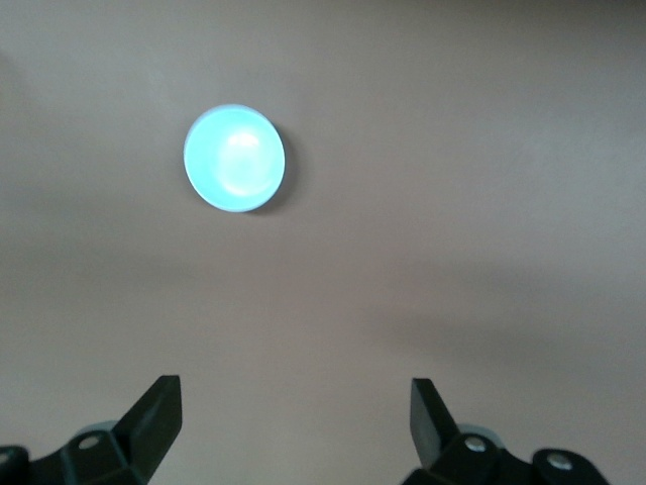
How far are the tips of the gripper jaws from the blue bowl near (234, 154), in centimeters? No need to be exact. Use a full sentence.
From the fingertips, the distance to the blue bowl comes to 38 centimeters.
